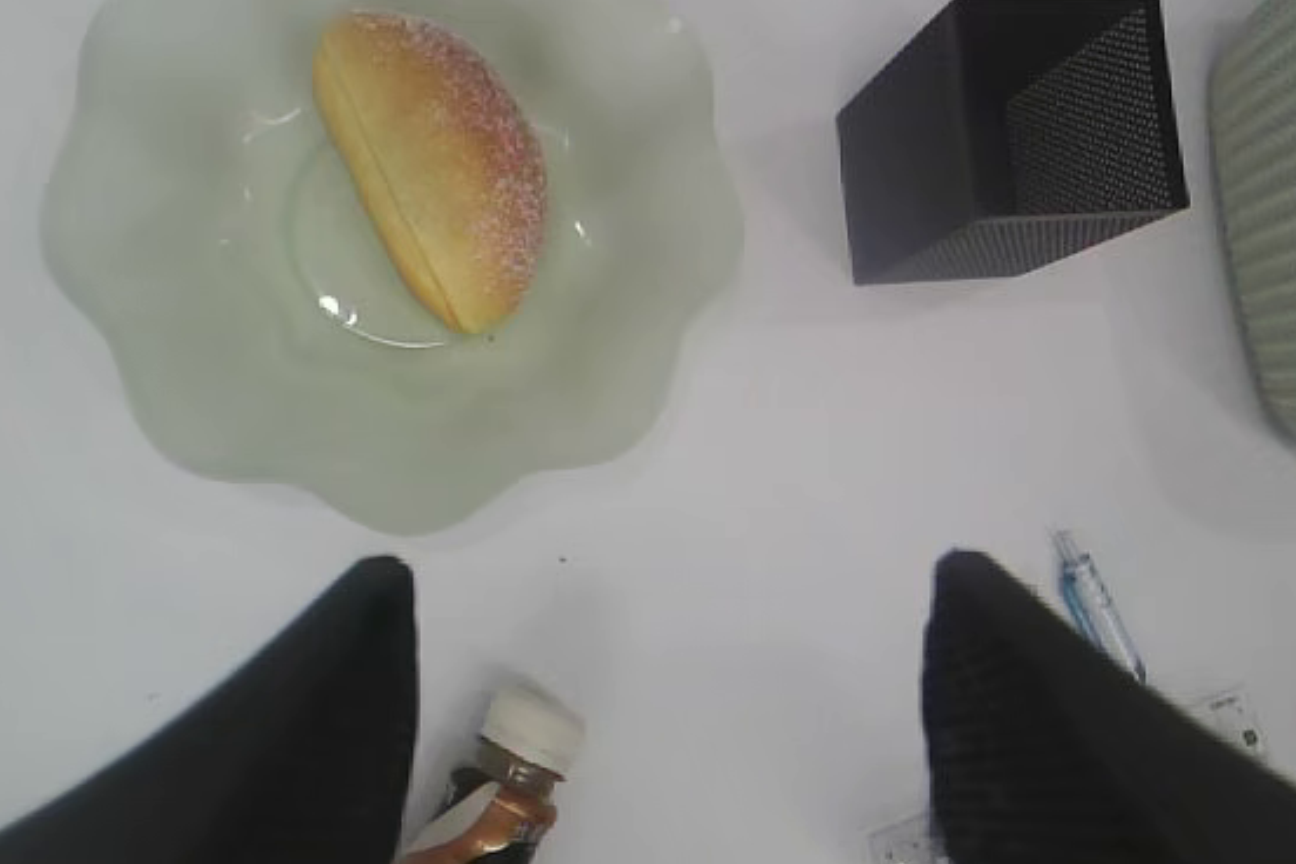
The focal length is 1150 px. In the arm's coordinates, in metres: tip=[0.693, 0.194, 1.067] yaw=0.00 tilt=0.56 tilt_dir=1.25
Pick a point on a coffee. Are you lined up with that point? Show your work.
Coffee: at (487, 841)
Where the gripper would land: (491, 555)
Offset right in the image ≈ -0.001 m
Offset up in the image ≈ -0.085 m
Image right, in the arm's axes = (cos(yaw), sin(yaw)) = (cos(0.00), sin(0.00)) = (1.000, 0.000)
Image up, in the arm's axes = (-sin(yaw), cos(yaw)) = (0.000, 1.000)
Move = offset right · image right + offset up · image up = -0.001 · (1.000, 0.000) + (-0.085) · (0.000, 1.000) = (-0.001, -0.085) m
Target = tip + move = (0.693, 0.194) + (-0.001, -0.085) = (0.692, 0.109) m
Distance to move = √((-0.001)² + (-0.085)²) = 0.085 m
Lined up (within 0.02 m)? 0.085 ≥ 0.02, so no
